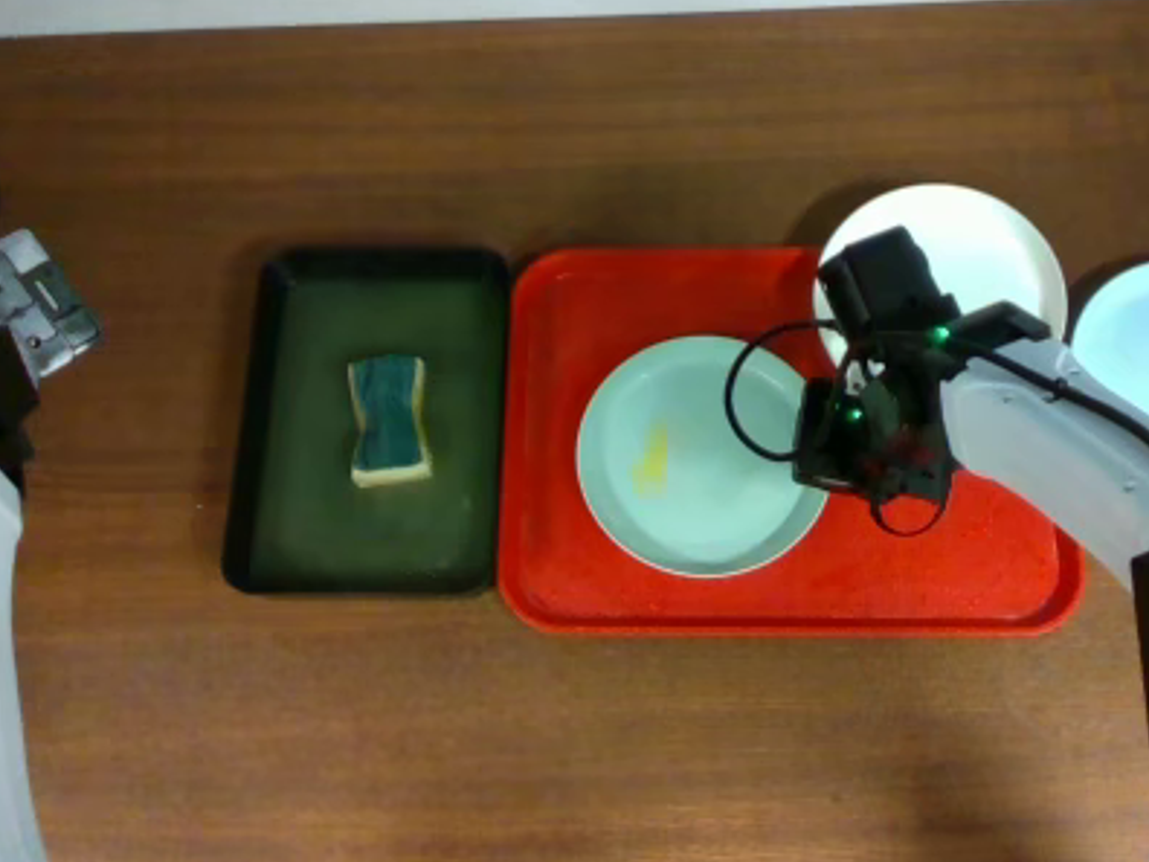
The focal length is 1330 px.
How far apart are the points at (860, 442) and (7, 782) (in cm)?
50.5
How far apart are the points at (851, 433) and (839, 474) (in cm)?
3.1
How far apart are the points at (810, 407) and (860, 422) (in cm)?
4.8
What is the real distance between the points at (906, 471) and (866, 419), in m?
0.040
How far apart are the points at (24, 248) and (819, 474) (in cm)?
46.8
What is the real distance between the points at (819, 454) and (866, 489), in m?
0.036
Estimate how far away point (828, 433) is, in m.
0.836
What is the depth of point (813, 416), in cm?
83.8
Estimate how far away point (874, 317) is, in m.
0.748
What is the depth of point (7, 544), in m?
0.496
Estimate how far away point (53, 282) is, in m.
0.690
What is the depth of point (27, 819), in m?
0.445
